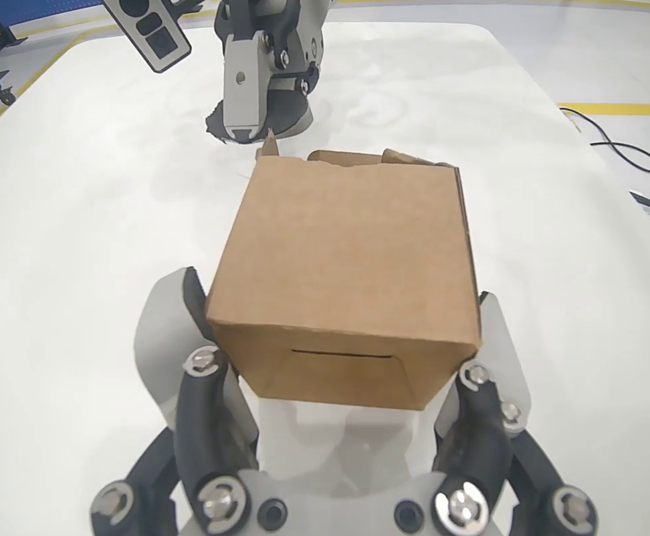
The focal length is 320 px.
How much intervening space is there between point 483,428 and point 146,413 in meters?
0.156

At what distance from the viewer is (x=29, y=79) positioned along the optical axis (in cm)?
202.3

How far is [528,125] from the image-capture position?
296 mm

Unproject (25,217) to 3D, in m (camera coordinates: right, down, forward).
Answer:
(-0.231, -0.039, 0.248)

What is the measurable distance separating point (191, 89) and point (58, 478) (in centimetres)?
36.1

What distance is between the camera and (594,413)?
0.462ft

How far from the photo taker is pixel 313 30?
0.217m

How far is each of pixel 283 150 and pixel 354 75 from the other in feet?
0.502

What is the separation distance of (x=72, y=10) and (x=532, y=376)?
3.680 metres

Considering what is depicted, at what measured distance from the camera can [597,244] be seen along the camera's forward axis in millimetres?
207

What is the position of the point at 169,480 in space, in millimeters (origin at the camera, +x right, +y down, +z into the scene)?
(-38, 51, 73)

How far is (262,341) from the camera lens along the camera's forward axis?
10.0 centimetres

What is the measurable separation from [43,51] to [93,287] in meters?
3.291

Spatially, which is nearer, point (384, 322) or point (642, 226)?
point (384, 322)

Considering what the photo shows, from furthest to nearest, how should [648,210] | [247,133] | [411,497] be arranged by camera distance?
[648,210]
[247,133]
[411,497]

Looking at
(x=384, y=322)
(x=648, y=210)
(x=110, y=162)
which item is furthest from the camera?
(x=648, y=210)

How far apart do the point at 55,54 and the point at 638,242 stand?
3.280 m

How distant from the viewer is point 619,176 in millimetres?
1093

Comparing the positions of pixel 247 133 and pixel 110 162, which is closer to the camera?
pixel 247 133

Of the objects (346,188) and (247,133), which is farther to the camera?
(247,133)

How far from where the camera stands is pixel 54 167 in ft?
0.932

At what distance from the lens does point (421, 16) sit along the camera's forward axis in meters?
2.157

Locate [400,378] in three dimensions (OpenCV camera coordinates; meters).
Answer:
(0.027, 0.040, 0.113)
